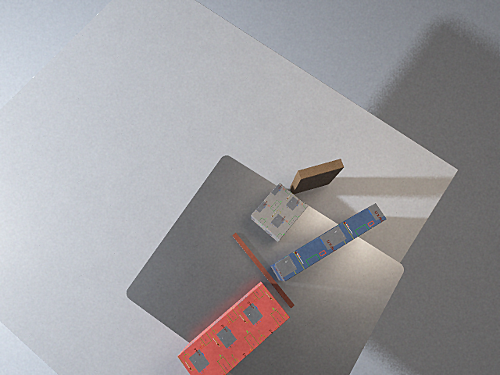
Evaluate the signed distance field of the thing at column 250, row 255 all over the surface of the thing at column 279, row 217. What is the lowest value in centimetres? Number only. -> 5.1
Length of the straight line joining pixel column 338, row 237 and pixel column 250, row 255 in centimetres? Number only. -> 22.8
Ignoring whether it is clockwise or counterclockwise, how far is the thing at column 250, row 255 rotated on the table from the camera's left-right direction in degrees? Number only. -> 51
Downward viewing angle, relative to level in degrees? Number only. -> 76
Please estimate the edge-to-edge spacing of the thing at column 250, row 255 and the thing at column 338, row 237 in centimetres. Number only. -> 0.8
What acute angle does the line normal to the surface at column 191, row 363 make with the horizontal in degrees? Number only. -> 90
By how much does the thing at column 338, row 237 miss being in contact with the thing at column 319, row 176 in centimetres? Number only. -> 9.8
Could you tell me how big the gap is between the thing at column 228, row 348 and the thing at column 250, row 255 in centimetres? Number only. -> 1.6
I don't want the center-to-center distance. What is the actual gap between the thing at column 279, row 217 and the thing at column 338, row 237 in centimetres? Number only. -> 3.9
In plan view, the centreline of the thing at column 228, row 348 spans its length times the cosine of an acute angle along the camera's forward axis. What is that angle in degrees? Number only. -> 50
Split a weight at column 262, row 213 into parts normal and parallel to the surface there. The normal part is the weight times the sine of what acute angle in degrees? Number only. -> 90
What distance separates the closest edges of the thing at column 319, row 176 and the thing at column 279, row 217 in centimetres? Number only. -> 1.2
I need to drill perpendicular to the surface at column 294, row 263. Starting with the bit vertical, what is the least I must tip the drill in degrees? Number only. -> 0
